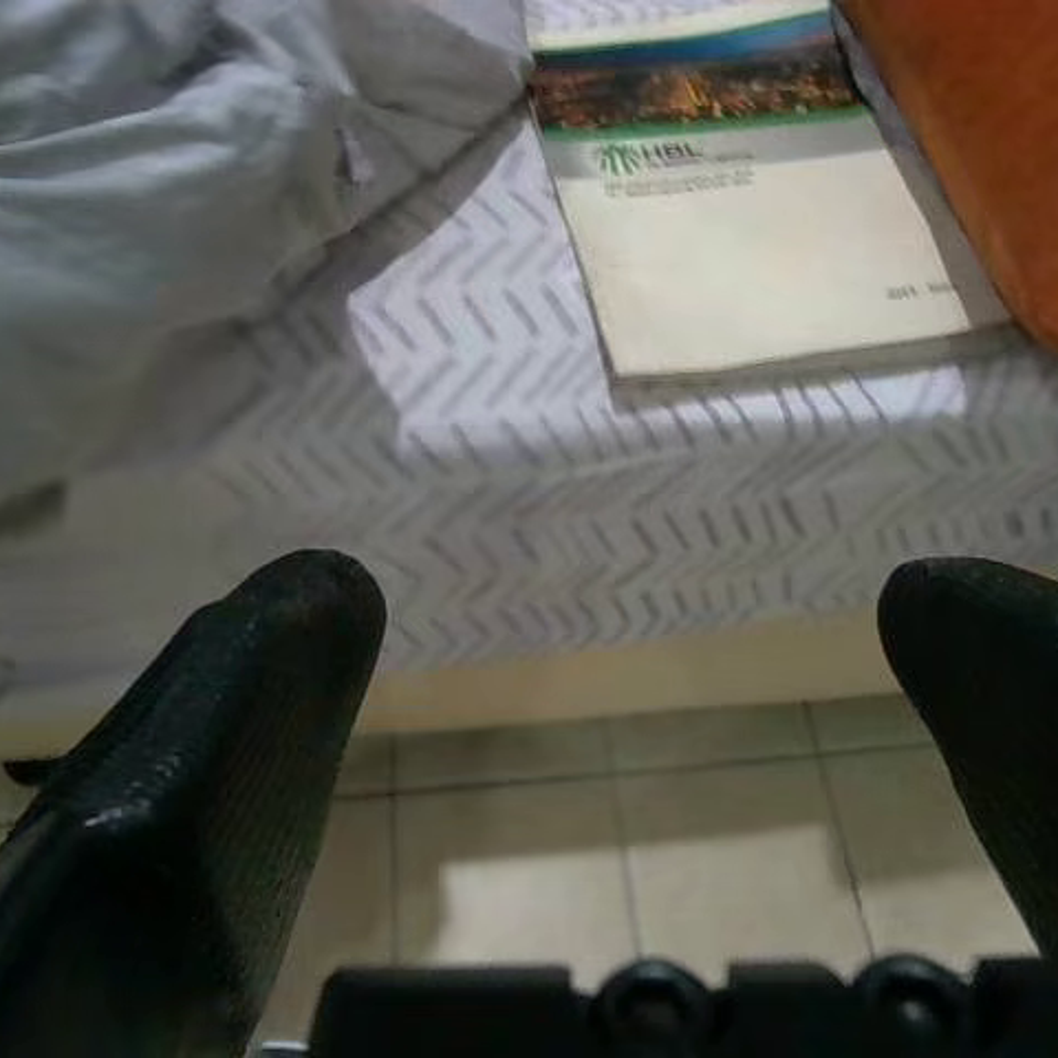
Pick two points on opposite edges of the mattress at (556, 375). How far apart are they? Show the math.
Physical size ~ 30.7 cm
Endpoints: (520, 113), (593, 643)
Apparent size = sqrt((593 - 520)**2 + (643 - 113)**2) = 535 px
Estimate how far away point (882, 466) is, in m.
0.446
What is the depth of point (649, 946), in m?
0.670
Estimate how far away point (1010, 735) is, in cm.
8.0
